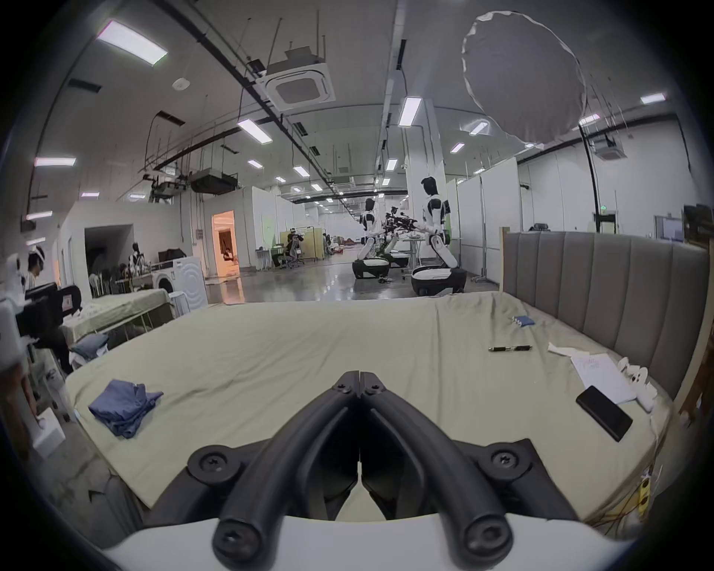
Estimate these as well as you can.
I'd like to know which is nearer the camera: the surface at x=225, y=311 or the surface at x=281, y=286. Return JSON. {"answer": "surface at x=225, y=311"}
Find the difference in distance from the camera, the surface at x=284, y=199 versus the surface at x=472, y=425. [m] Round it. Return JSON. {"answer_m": 7.8}
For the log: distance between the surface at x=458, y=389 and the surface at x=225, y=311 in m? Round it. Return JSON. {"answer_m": 1.2}
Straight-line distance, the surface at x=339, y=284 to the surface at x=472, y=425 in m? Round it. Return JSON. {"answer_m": 3.8}
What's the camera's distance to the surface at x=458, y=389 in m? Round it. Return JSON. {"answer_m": 0.4}
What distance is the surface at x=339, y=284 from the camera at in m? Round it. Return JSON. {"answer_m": 4.0}
